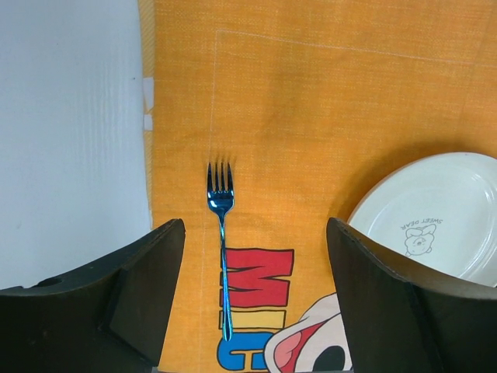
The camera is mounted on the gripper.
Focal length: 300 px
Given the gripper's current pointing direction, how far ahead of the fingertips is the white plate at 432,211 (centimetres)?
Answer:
9.8 centimetres.
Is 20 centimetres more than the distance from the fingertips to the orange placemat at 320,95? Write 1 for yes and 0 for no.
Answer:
1
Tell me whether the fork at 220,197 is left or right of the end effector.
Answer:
Left.
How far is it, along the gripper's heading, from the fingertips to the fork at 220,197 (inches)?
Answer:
3.5 inches.
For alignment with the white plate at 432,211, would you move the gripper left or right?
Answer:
Right.
